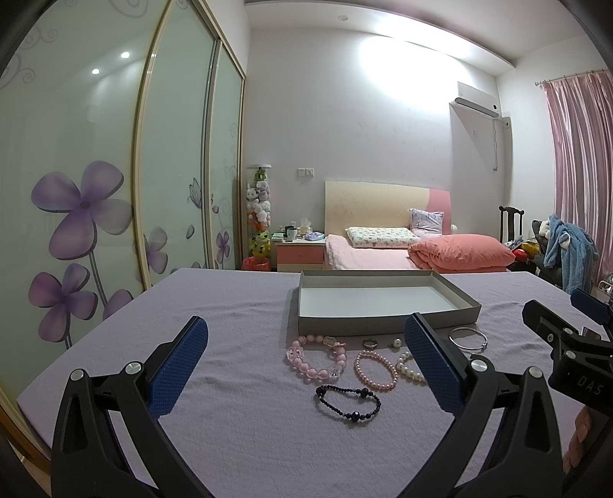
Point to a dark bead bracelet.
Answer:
(349, 403)

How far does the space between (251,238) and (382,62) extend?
2.556 meters

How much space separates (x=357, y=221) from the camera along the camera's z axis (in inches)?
93.41

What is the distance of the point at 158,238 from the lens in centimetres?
99.8

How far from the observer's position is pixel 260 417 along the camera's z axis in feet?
0.612

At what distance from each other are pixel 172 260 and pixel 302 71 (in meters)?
2.323

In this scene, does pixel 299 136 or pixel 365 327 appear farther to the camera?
pixel 299 136

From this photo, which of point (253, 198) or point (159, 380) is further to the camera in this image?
point (253, 198)

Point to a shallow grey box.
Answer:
(303, 303)

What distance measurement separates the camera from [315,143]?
227.0 cm

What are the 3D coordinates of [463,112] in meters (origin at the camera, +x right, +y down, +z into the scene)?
(2.005, -1.734, 2.122)

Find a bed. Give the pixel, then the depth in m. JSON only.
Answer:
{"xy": [383, 257], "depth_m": 1.766}

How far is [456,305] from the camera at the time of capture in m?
0.399

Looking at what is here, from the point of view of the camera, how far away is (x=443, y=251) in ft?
4.176

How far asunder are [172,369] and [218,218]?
1.869 meters

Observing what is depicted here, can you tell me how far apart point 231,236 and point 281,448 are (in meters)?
2.135

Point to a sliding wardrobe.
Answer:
[96, 172]

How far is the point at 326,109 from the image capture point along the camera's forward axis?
218.2 centimetres

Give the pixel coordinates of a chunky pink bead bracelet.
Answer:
[315,358]

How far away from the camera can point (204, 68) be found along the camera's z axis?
3.846ft

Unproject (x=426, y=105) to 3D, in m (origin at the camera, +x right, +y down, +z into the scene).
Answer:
(1.424, -1.686, 2.132)

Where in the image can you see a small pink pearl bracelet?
[376,371]

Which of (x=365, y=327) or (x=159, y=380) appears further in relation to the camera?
(x=365, y=327)
